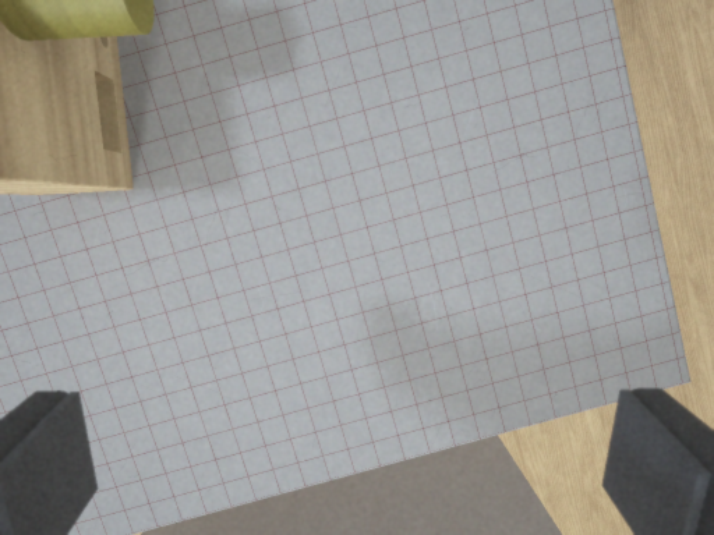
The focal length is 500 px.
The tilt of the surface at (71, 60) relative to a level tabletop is 90°.
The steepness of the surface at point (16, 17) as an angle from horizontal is 53°.
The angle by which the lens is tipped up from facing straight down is 7°.
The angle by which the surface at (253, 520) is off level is 90°.
